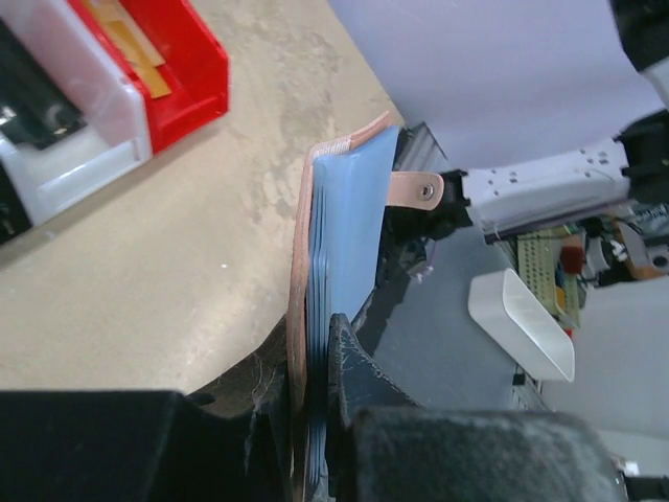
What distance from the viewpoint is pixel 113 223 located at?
0.382 m

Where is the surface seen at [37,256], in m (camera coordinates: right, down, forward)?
(-0.250, 0.002, 0.332)

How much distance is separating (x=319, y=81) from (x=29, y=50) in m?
0.397

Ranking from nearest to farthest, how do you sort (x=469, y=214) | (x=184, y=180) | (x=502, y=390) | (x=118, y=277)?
(x=118, y=277) < (x=184, y=180) < (x=469, y=214) < (x=502, y=390)

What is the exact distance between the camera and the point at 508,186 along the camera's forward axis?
1.746ft

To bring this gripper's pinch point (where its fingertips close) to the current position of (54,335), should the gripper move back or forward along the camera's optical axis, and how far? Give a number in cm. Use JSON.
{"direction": "forward", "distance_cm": 18.0}

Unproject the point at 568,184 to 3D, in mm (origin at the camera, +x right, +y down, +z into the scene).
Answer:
(284, -87, 502)

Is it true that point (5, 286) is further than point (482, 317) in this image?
No

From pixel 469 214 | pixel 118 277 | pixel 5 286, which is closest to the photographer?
pixel 5 286

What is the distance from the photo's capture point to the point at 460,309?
0.793 meters

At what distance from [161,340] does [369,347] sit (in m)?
0.294

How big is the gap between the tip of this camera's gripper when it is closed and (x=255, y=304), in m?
0.339

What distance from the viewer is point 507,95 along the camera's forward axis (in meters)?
0.760

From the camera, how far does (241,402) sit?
2.79 inches

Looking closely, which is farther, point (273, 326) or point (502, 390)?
point (502, 390)

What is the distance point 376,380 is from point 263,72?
0.573 m

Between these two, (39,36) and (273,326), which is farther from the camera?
(273,326)

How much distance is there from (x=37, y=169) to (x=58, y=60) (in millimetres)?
100

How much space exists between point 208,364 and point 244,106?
0.328m

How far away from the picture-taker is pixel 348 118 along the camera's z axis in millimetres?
692

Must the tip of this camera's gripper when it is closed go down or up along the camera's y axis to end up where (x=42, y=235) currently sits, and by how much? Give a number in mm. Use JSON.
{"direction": "up", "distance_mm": 41}

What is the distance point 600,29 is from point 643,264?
486 mm

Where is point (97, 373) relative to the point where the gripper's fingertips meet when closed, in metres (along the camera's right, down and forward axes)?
(-0.198, 0.077, 0.195)

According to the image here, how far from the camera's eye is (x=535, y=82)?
2.375 ft

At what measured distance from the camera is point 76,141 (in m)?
0.371

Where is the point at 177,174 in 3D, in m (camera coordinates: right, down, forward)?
(-0.176, -0.087, 0.439)

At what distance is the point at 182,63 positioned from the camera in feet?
1.485
